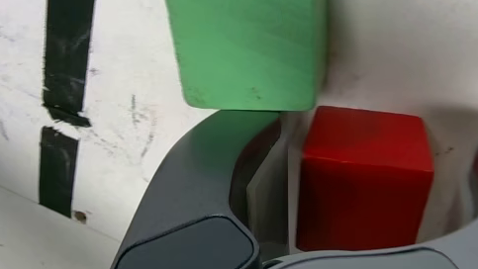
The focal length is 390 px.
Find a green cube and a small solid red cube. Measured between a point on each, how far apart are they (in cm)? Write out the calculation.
Green cube: at (248, 13), depth ~ 9.4 cm
Small solid red cube: at (367, 159), depth ~ 11.0 cm
Offset in the image plane ~ 4.9 cm
Depth offset = 11.0 - 9.4 = 1.6 cm
Total distance = sqrt(offset in the image plane**2 + depth offset**2) = sqrt(4.9**2 + 1.6**2) = 5.2 cm
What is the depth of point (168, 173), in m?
0.088
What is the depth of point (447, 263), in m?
0.061
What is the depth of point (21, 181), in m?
0.203
